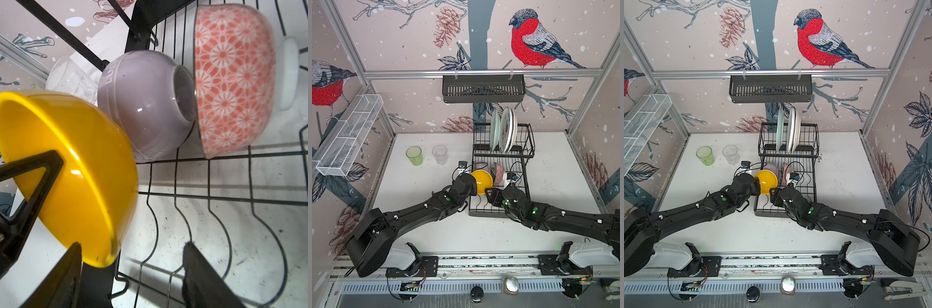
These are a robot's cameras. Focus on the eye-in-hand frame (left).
**Question:** Fingertips to the pink-patterned bowl located at (233, 80): how far? Roughly is fine. Don't use digits.
**Answer:** Eleven centimetres

**Question:** Determine whether the lilac bowl located at (140, 107) is within 20 centimetres of the end-effector fingertips.
**Answer:** Yes

